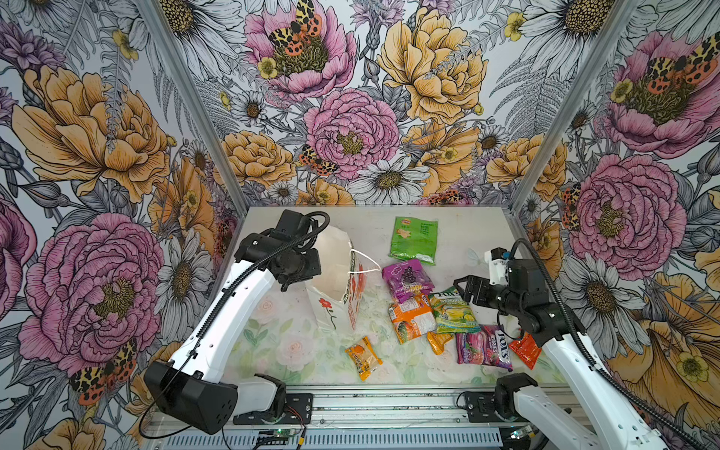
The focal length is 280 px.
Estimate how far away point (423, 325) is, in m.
0.878
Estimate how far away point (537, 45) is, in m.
0.812
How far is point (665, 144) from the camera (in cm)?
65.2
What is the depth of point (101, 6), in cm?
59.6
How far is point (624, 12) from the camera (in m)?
0.727
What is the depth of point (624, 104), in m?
0.751
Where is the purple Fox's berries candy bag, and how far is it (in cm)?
(489, 345), 83.0 cm
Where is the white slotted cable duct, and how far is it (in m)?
(471, 439), 0.720 m
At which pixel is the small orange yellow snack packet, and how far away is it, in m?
(362, 354), 0.827 m
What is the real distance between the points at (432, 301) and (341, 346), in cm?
32.5
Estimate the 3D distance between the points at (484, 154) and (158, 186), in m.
1.067
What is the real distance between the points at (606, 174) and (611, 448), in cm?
70.0
